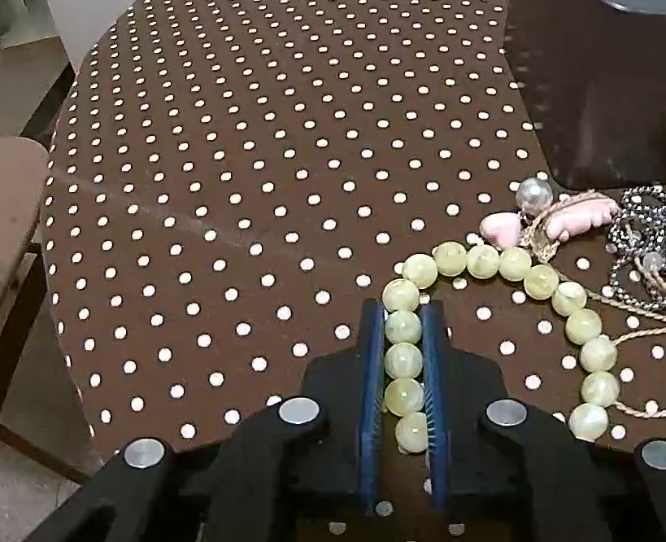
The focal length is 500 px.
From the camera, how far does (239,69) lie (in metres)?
0.205

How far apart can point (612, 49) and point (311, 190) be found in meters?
0.101

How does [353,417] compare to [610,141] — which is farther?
[610,141]

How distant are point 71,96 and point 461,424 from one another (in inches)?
8.97

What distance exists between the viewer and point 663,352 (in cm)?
11.6

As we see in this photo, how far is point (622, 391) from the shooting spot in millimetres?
113

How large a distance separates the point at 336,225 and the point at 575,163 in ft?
0.257

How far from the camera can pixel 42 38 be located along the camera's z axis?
5.675ft

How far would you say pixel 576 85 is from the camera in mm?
125

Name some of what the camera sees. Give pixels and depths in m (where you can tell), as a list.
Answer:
- polka-dot table (279, 111): 0.186 m
- pale green bead bracelet (519, 266)

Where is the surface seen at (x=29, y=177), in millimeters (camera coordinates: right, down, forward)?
(-413, -107, 580)

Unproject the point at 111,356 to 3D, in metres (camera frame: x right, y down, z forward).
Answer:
(-0.064, 0.026, 0.135)

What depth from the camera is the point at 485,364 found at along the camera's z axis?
0.092 meters

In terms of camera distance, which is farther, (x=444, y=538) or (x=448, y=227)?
(x=448, y=227)

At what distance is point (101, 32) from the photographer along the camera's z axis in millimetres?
1055

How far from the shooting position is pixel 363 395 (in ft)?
0.285

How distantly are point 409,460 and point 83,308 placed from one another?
0.346ft

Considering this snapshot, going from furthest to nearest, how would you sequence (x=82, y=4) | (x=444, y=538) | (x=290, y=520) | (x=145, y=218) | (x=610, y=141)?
(x=82, y=4) → (x=145, y=218) → (x=610, y=141) → (x=444, y=538) → (x=290, y=520)
